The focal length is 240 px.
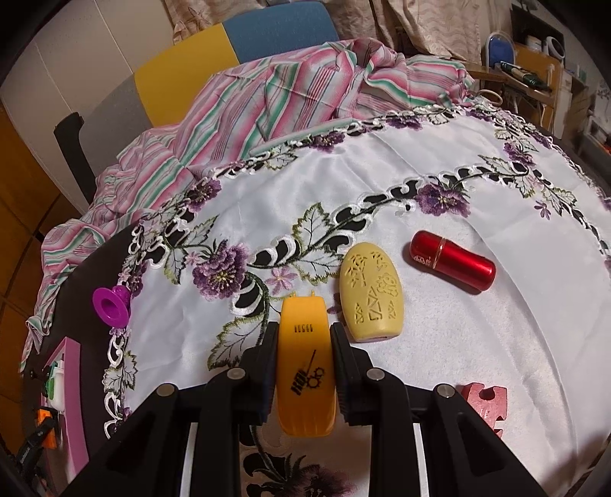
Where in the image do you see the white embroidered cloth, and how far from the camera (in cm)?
[420, 161], 24.1 cm

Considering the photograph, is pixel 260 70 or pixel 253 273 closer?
pixel 253 273

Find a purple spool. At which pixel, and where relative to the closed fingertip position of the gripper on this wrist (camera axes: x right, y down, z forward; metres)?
(111, 306), offset (-0.237, 0.010, 0.085)

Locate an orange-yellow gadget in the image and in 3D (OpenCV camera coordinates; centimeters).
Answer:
[305, 359], at (0.1, 4.0, 9.7)

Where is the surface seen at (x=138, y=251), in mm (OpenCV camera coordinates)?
(-249, -24, 290)

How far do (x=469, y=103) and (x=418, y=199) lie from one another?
39.0cm

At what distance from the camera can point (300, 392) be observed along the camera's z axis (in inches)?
3.54

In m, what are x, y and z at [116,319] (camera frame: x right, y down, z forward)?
(-0.228, 0.063, 0.214)

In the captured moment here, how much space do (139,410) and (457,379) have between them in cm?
17.0

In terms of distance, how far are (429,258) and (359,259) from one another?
0.06m

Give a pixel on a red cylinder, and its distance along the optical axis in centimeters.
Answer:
(452, 263), 14.7 centimeters

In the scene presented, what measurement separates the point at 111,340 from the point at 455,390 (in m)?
0.33

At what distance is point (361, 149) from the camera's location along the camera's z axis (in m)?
0.28

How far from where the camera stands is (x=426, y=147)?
253 millimetres

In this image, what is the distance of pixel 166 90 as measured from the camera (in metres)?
0.54

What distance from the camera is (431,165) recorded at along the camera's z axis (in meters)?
0.23

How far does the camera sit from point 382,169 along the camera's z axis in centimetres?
24.6

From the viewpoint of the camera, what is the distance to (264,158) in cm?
32.3

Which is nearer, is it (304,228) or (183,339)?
(183,339)

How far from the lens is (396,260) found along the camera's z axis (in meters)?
0.18

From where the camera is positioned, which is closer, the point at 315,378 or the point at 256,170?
the point at 315,378
